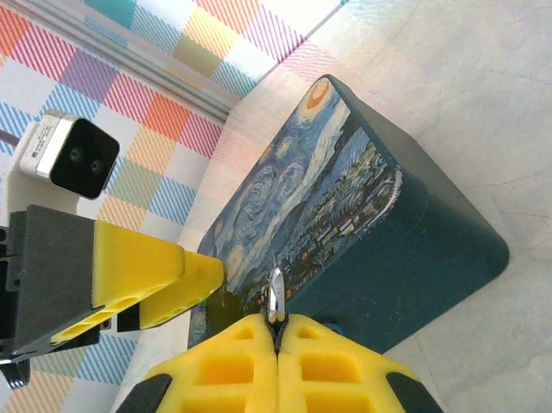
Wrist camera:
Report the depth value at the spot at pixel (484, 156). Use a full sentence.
The distance between the camera and the spot at pixel (484, 156) comes out to 17.9 cm.

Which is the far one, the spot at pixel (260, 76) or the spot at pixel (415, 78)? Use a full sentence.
Given the spot at pixel (260, 76) and the spot at pixel (415, 78), the farther one from the lens is the spot at pixel (260, 76).

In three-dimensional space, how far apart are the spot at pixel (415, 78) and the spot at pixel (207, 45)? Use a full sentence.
From the spot at pixel (415, 78) to the spot at pixel (207, 45) it is 49.4 cm.

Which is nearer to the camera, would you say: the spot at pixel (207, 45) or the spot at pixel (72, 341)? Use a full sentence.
Weighing the spot at pixel (207, 45) against the spot at pixel (72, 341) for camera distance, the nearer is the spot at pixel (72, 341).

